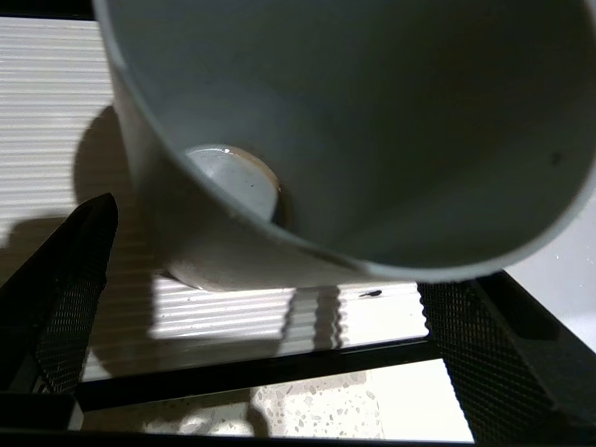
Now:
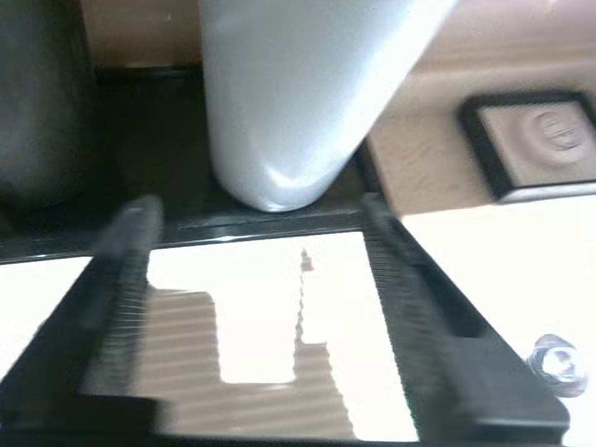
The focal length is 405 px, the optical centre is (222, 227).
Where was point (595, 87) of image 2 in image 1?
out of view
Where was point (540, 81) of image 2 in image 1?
out of view
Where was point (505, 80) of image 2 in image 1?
out of view
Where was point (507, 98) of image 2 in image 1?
out of view
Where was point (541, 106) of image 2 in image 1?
out of view
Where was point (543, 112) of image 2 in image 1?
out of view
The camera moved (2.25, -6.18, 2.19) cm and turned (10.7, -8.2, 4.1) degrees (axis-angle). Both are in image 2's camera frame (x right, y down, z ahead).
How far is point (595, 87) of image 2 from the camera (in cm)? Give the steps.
Match in image 1: out of view, so can't triangulate
Estimated depth ≈ 30.8 cm
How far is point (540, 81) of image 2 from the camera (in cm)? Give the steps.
Match in image 1: out of view, so can't triangulate
Estimated depth ≈ 29.5 cm
